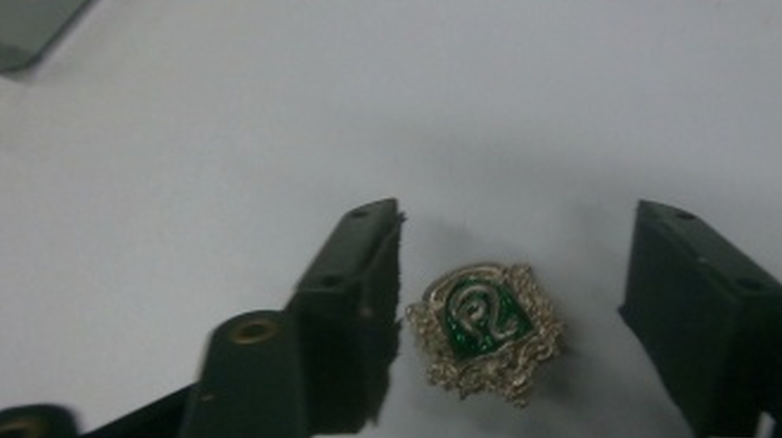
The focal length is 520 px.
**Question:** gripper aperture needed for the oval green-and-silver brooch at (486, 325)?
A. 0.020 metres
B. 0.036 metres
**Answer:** B.

